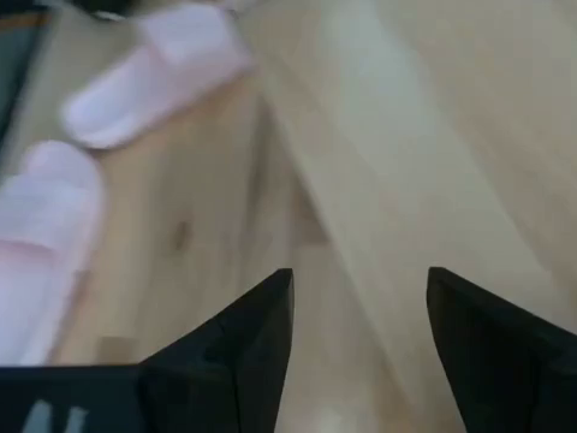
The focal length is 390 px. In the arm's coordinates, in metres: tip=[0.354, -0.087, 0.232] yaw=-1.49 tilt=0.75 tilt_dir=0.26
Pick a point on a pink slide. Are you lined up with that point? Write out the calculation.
Pink slide: pixel (30, 229)
Spot straight below the gripper: (379, 325)
Offset right in the picture ≈ -0.320 m
Offset up in the picture ≈ 0.099 m
Picture right, in the arm's axes = (cos(yaw), sin(yaw)) = (cos(-1.49), sin(-1.49)) = (0.081, -0.997)
Picture up, in the arm's axes = (-sin(yaw), cos(yaw)) = (0.997, 0.081)
Move = offset right × picture right + offset up × picture up = -0.320 × (0.081, -0.997) + 0.099 × (0.997, 0.081) = (0.073, 0.327) m
New position = tip + move = (0.354, -0.087) + (0.073, 0.327) = (0.427, 0.240) m
Length of the move = √(0.073² + 0.327²) = 0.335 m
Lined up (within 0.02 m)? 0.335 ≥ 0.02, so no
